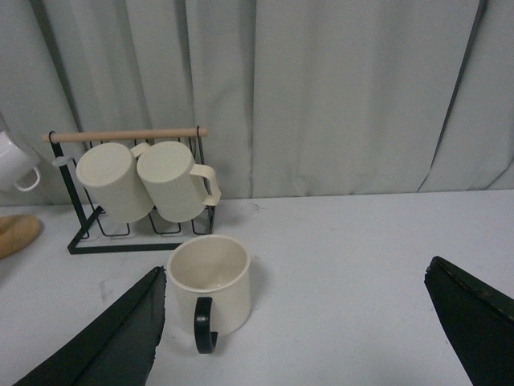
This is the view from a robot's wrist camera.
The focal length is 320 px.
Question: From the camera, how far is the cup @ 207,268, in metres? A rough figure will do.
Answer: 0.43 m.

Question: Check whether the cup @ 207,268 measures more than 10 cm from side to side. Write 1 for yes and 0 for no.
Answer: 0

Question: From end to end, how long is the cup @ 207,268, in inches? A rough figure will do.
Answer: 5 in.

